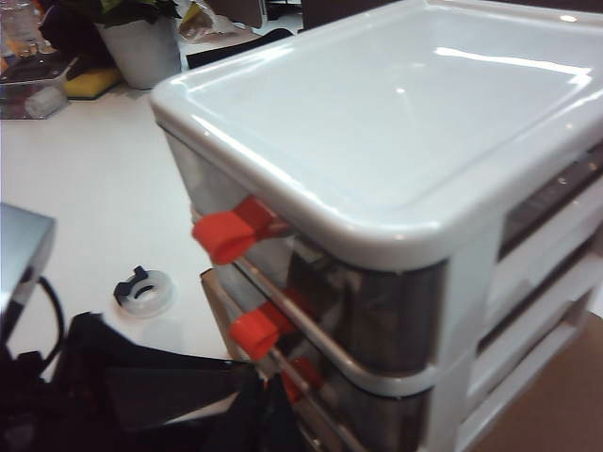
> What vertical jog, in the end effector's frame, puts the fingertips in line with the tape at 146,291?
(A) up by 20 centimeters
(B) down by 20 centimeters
B
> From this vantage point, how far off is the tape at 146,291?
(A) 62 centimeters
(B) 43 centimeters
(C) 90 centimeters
B
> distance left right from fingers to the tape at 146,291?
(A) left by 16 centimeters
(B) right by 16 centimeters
A
